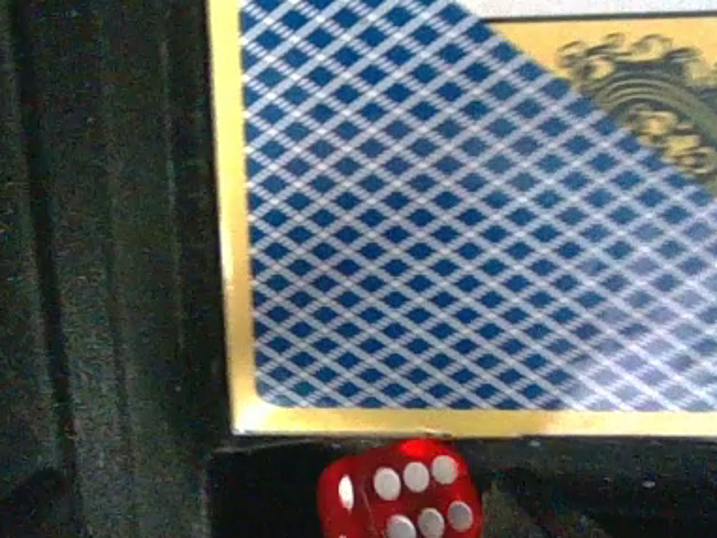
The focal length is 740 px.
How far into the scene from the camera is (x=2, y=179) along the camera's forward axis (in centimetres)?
10.4

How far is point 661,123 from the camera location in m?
0.077

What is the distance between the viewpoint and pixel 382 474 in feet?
0.324

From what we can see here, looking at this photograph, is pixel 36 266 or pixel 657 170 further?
pixel 36 266

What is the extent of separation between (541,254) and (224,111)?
0.123 ft

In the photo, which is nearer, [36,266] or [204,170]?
[204,170]

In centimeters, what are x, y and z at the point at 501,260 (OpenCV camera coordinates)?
(1.5, -0.1, 8.3)

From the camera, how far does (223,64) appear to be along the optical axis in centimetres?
7.5

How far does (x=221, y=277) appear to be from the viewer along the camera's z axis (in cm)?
8.6

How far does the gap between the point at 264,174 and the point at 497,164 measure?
0.081 feet

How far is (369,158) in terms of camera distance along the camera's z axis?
7.9cm

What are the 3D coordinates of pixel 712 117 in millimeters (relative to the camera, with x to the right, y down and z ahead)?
(35, -15, 77)

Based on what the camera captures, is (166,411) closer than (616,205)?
No

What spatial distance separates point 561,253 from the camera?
0.082 metres

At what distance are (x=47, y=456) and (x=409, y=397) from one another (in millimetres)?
67

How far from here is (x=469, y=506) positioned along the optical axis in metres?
0.099

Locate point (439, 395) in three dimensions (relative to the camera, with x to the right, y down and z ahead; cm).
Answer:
(0.9, 1.5, 8.8)

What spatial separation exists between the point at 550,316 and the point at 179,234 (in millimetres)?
44

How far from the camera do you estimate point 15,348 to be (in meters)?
0.112

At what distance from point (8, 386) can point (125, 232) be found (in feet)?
0.110
